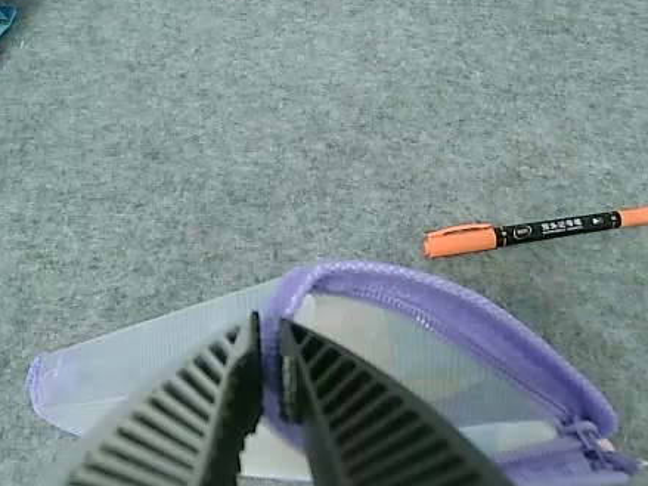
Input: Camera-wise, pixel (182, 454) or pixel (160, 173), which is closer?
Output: It looks like pixel (182, 454) is nearer.
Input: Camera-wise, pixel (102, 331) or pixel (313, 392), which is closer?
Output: It looks like pixel (313, 392) is nearer.
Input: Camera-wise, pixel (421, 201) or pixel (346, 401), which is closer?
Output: It looks like pixel (346, 401) is nearer.
